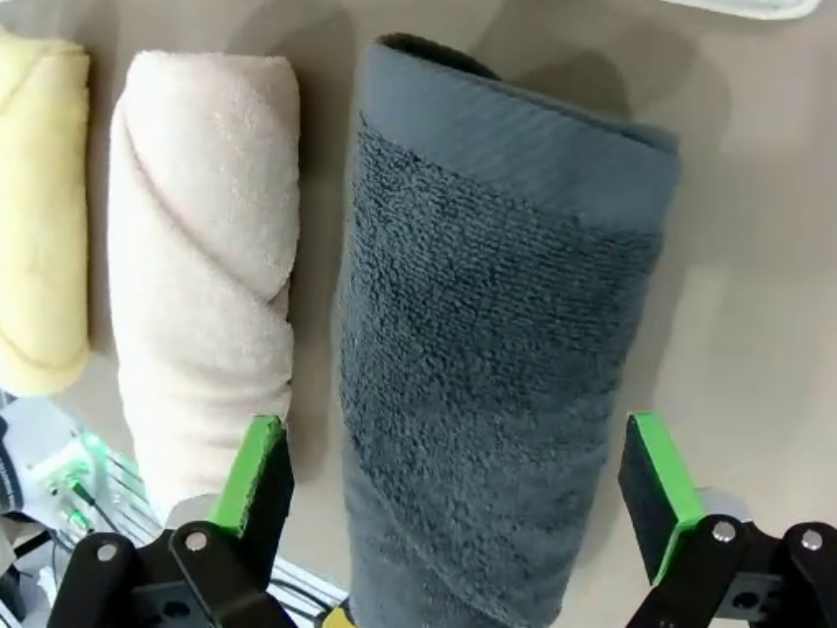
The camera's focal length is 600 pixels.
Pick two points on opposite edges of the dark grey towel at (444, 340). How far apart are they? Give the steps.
Real size: about 8.1 cm
Endpoints: (339, 331), (627, 356)
Size in pixels = sqrt((627 - 339)^2 + (356 - 331)^2) = 289 px
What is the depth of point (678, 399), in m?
0.204
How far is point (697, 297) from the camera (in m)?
0.194
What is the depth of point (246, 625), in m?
0.074
